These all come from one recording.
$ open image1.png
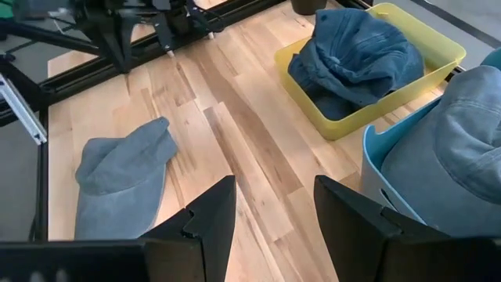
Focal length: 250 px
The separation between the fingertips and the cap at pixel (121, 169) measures 34.3 cm.
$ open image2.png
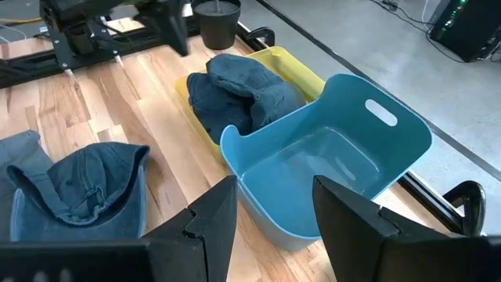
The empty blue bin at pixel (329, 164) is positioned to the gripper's right.
